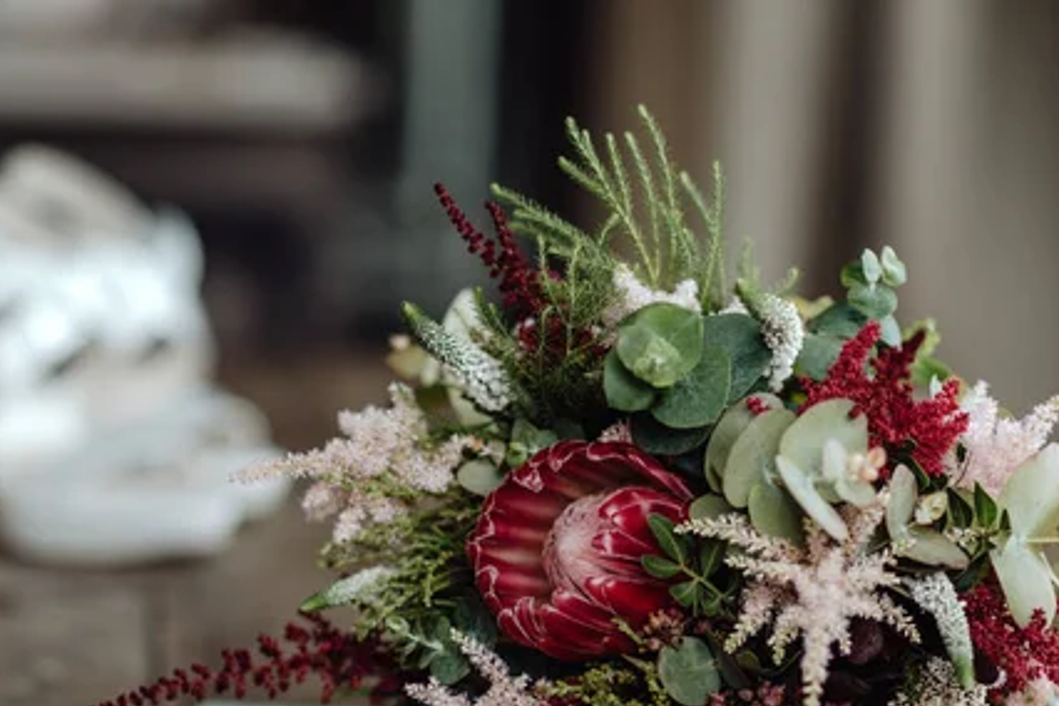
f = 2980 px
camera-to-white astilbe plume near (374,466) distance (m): 0.97
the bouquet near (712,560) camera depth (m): 0.92
